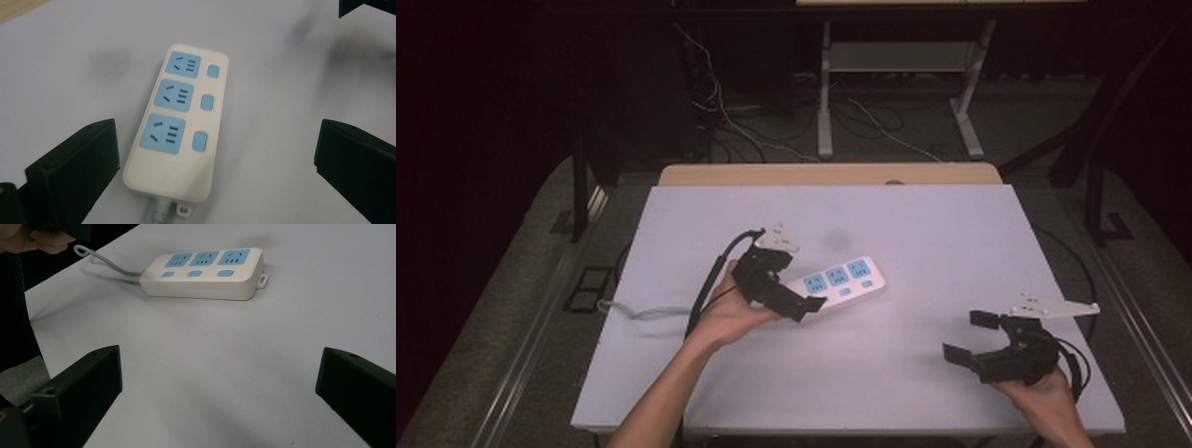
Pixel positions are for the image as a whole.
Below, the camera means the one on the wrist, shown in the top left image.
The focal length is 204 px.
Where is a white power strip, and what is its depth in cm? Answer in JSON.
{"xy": [174, 168], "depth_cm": 16.7}
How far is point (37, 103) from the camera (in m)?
0.217
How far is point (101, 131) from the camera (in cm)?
7.7
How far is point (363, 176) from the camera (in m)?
0.068
